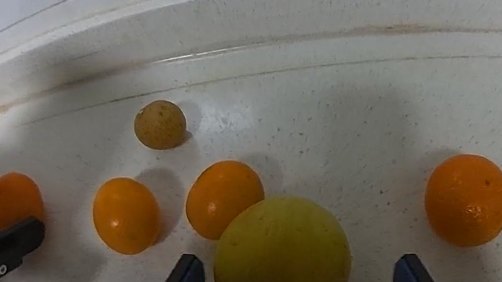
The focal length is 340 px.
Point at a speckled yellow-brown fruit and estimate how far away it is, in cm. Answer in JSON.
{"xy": [159, 126], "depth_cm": 15.9}
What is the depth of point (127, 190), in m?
0.133
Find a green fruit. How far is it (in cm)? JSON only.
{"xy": [282, 264], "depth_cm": 9.9}
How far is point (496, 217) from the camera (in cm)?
11.9
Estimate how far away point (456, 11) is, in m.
0.204
